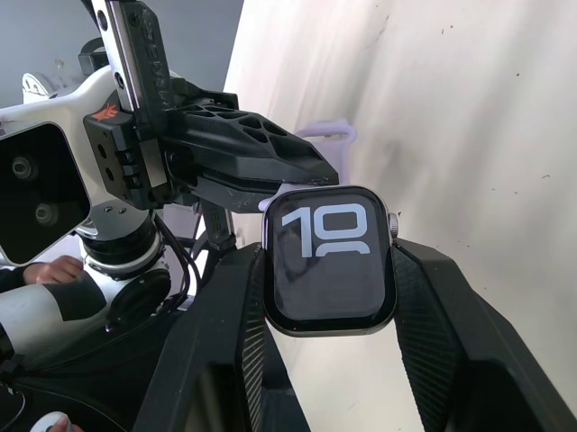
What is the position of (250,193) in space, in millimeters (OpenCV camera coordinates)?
(-13, -7, 127)

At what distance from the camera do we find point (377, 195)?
10.1 centimetres

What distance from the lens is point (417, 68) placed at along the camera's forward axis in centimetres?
17.7

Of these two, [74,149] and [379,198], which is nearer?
[379,198]

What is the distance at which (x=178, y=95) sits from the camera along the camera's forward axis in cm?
14.3

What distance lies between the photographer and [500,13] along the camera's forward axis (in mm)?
139

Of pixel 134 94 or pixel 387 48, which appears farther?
pixel 387 48

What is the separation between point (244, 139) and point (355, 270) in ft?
0.18

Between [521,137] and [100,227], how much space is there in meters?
0.26

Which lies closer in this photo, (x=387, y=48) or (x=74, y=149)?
(x=74, y=149)

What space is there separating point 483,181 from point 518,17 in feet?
0.20

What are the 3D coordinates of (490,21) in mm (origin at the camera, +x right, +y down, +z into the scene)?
(83, -78, 143)

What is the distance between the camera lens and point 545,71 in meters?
0.12

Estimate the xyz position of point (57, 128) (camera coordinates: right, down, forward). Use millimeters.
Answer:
(-83, -31, 128)

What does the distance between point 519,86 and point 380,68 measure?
0.09 meters

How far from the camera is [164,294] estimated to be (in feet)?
1.09

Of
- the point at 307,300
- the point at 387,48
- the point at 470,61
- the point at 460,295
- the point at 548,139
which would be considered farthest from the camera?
the point at 387,48

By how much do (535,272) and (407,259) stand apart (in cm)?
6.0

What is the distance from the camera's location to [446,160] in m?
0.15

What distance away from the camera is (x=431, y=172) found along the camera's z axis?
16.0cm

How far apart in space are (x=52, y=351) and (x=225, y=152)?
0.28 meters

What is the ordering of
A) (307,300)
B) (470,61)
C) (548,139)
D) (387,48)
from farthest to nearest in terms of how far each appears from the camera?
(387,48)
(470,61)
(548,139)
(307,300)

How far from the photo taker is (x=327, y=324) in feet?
0.29
